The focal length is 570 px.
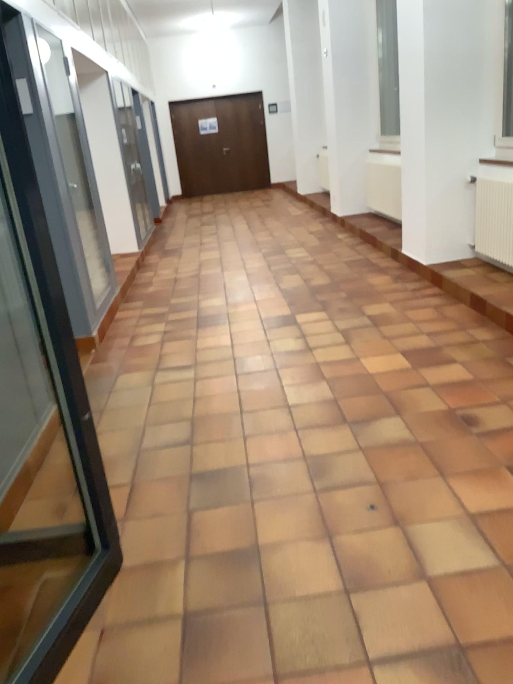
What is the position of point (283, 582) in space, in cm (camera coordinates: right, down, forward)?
(9, 78, 180)

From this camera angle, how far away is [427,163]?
182 inches

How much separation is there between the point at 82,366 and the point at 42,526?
1.72 metres

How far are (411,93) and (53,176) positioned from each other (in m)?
2.92

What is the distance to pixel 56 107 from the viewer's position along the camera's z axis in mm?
3873

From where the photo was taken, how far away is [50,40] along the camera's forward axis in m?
3.83

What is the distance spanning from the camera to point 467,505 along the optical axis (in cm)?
205

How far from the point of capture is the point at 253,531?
6.72ft

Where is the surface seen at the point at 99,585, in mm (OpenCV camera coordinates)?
(-493, 789, 1805)

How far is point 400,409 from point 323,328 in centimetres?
125

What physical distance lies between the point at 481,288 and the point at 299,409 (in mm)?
2072

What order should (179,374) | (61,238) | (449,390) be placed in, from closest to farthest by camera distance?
(449,390), (179,374), (61,238)

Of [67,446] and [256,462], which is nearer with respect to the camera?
[67,446]

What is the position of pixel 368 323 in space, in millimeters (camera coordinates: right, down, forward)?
(782, -77, 3951)

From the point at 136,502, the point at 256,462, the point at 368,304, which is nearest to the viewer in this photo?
the point at 136,502

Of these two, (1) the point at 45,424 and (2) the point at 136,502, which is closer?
(2) the point at 136,502

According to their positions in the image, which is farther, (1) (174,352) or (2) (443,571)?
(1) (174,352)

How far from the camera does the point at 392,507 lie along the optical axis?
2.07 m

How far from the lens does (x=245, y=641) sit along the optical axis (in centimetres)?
163

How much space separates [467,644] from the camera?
60.0 inches

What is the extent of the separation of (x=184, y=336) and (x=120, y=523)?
6.85 feet

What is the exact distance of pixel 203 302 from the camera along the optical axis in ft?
15.8

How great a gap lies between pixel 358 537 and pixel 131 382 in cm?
194
